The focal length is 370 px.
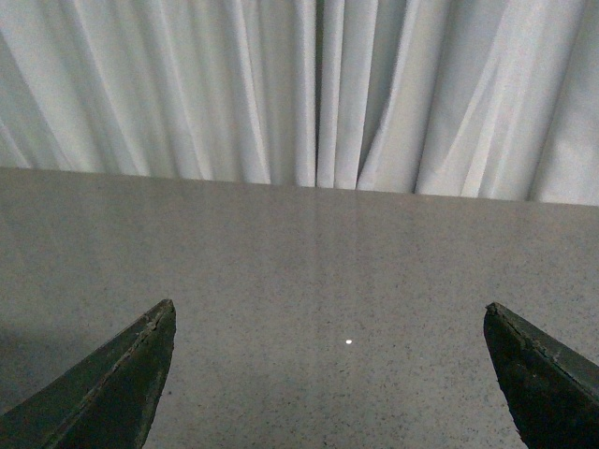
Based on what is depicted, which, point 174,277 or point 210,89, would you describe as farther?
point 210,89

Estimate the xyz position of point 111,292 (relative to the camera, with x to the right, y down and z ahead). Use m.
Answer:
(-0.231, 0.078, 0.456)

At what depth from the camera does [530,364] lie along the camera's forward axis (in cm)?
8.1

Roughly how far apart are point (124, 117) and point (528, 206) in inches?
28.70

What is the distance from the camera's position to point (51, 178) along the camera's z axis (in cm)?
75.1

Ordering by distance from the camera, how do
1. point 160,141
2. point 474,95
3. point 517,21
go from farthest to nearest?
1. point 160,141
2. point 474,95
3. point 517,21

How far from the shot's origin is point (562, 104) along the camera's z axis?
1.730 feet

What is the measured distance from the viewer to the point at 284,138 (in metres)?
0.662

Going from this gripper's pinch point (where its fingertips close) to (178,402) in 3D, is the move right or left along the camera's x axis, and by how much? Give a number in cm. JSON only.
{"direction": "left", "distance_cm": 11.6}

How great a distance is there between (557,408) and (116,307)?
1.480 feet

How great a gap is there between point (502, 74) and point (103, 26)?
0.620 m

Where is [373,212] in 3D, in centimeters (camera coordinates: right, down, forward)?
(11.9, -2.6, 59.9)

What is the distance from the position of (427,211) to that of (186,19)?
1.603ft

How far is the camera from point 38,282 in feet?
1.562

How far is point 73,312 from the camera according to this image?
16.86 inches

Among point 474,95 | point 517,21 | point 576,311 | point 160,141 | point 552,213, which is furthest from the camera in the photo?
point 160,141

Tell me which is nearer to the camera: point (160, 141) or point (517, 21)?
point (517, 21)

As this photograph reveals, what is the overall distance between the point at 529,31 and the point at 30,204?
827 millimetres

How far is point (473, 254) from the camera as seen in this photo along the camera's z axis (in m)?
0.498

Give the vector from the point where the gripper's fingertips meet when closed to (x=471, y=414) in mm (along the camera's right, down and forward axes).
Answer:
(137, 135, 212)

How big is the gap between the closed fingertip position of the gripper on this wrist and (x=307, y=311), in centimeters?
32.8

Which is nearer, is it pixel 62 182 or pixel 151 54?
pixel 151 54

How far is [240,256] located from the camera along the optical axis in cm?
51.2

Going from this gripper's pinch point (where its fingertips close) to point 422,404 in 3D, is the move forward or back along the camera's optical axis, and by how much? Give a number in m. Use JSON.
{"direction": "forward", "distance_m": 0.221}

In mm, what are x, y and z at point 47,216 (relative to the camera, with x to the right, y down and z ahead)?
(-424, -21, 620)

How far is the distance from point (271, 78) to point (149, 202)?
0.301m

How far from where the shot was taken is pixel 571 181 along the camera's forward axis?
57.0 centimetres
